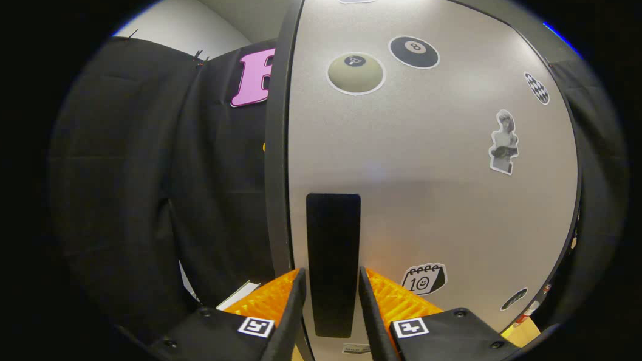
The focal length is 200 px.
Prompt: Which of these two is further from the camera: the spot at pixel (319, 124), the spot at pixel (213, 83)?
Response: the spot at pixel (213, 83)

Prompt: camera to the grey shoe cabinet door at (430, 176) distance pls
Answer in m.
Response: 0.130 m

Prompt: In terms of distance to the camera, which is greater: the spot at pixel (252, 76) or the spot at pixel (494, 234)?
Response: the spot at pixel (252, 76)

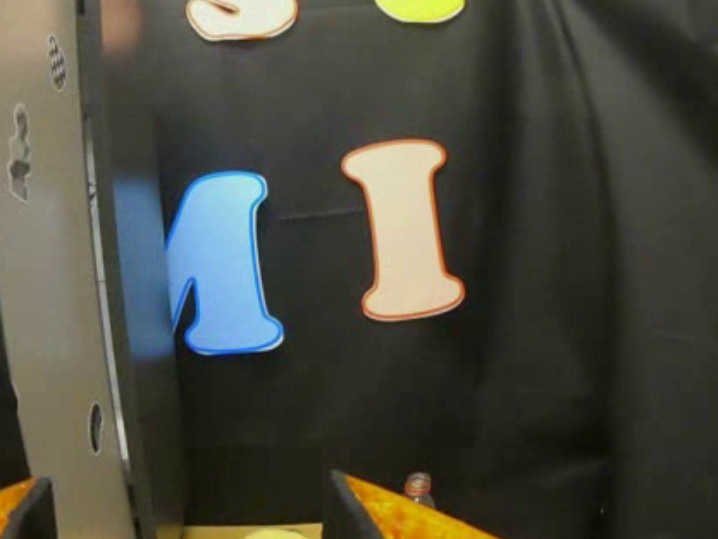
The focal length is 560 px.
Prompt: Which of these two is further from the camera: the spot at pixel (470, 439), the spot at pixel (665, 312)?
Response: the spot at pixel (470, 439)

Prompt: camera to the spot at pixel (229, 500) distance pls
Answer in m.
Response: 0.809 m

Prompt: In terms of distance to the camera, which is greater: the spot at pixel (207, 329) or the spot at pixel (97, 179)?
Response: the spot at pixel (207, 329)

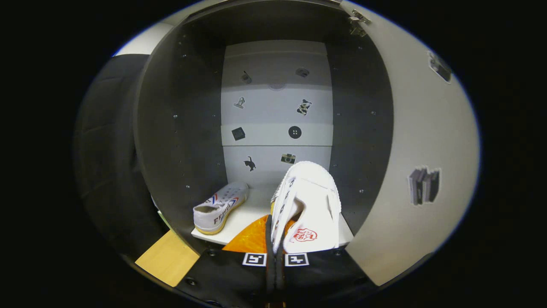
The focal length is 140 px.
Prompt: Which of these two is further from the camera: the shoe cabinet at (179, 128), the white shelf at (252, 211)?
Response: the white shelf

Prompt: camera to the spot at pixel (262, 159) distance pls
Answer in m.
Response: 0.427 m

Prompt: In terms of distance to the camera, which is greater: the spot at pixel (198, 204) or the spot at pixel (177, 161)?
Response: the spot at pixel (198, 204)

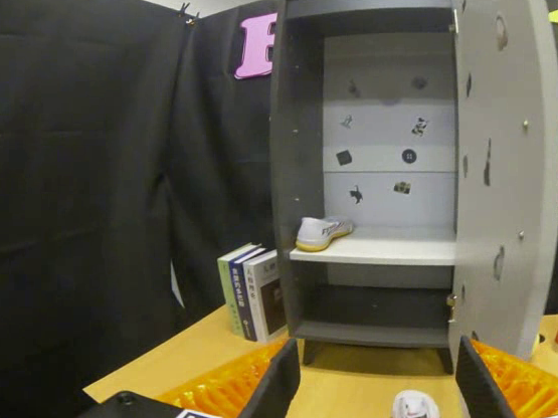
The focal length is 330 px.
Prompt: Which of these two is further from the camera: the shoe cabinet at (299, 142), the spot at pixel (261, 364)?
Response: the shoe cabinet at (299, 142)

Prompt: camera to the spot at pixel (219, 38) distance pls
Answer in m.
Response: 1.086 m

Prompt: In terms of distance to the camera, which is greater: the spot at pixel (203, 233) or the spot at pixel (556, 262)?
Response: the spot at pixel (203, 233)

